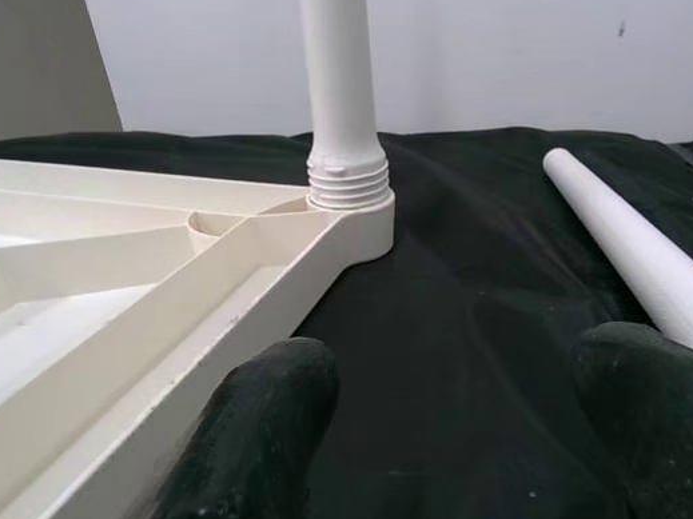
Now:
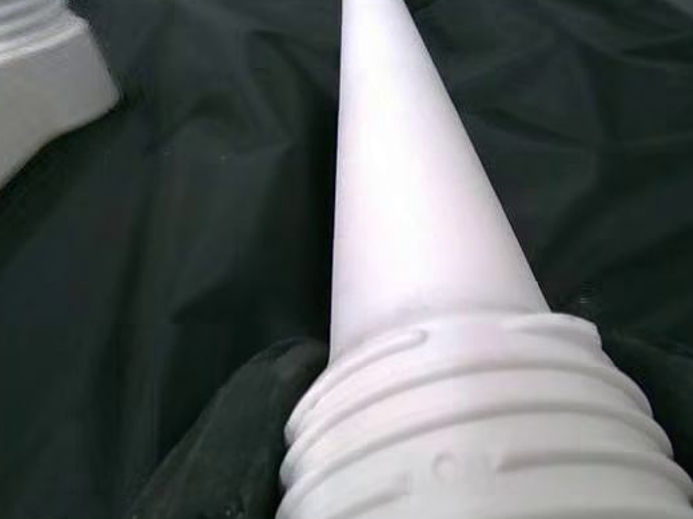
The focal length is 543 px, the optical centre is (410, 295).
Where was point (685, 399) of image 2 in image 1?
on the gripper
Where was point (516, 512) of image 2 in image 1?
out of view
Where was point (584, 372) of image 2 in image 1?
out of view
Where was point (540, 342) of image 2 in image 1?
out of view
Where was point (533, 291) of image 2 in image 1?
out of view
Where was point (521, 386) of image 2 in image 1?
out of view
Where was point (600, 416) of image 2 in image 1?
out of view
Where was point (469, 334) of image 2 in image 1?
out of view
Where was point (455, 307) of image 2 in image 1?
out of view
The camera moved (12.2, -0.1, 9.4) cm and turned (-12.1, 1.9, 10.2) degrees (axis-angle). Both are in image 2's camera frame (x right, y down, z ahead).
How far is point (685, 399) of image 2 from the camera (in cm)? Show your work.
Same point in image 1: it moves with the camera, so can't triangulate
Estimated depth ≈ 6.8 cm
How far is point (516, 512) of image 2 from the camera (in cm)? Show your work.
Same point in image 1: out of view, so can't triangulate
Estimated depth ≈ 5.4 cm
